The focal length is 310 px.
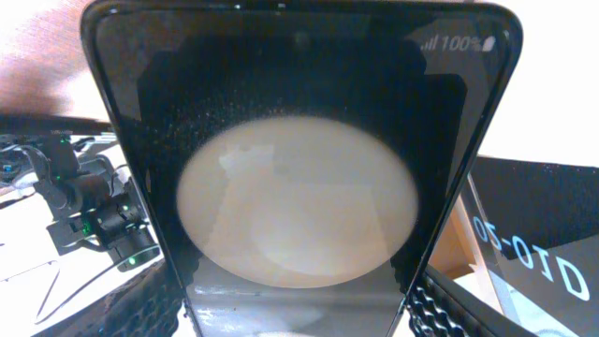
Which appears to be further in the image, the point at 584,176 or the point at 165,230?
the point at 584,176

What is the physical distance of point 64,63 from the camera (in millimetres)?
362

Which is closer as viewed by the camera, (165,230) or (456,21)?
(456,21)

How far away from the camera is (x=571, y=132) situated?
1.499 ft

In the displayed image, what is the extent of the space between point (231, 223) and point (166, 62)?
38 mm

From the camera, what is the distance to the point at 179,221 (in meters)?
0.08

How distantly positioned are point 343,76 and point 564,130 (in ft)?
1.88

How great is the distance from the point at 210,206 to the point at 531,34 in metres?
0.52

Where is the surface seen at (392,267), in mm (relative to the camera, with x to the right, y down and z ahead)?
(25, 27, 83)

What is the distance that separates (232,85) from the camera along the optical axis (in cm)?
5.7

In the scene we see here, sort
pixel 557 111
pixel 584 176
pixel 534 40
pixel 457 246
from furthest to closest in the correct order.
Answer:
pixel 457 246 → pixel 584 176 → pixel 557 111 → pixel 534 40

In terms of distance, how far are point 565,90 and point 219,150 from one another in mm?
526

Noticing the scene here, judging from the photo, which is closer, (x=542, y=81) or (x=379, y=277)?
(x=379, y=277)

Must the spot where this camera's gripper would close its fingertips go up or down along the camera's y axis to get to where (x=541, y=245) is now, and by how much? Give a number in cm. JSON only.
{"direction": "down", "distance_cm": 15.7}

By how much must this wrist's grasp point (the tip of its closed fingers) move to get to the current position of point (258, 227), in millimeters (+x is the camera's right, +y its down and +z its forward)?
(-9, -20, -21)

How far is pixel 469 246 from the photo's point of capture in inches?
40.39

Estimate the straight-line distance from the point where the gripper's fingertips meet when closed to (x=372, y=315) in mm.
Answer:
28

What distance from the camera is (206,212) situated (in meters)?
0.07

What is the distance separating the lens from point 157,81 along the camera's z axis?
57mm

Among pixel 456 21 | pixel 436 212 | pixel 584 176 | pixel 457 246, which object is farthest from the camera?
pixel 457 246

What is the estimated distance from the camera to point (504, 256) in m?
0.91

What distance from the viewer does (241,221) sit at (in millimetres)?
73

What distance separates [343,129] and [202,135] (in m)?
0.03

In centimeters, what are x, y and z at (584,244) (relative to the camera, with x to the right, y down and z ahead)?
(60.0, 16.0, 63.5)

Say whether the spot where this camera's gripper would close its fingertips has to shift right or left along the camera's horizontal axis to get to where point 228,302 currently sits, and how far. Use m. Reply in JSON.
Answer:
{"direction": "left", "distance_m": 0.021}

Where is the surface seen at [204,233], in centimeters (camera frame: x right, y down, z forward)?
(-2.4, 1.6, 7.6)

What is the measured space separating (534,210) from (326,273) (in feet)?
2.78
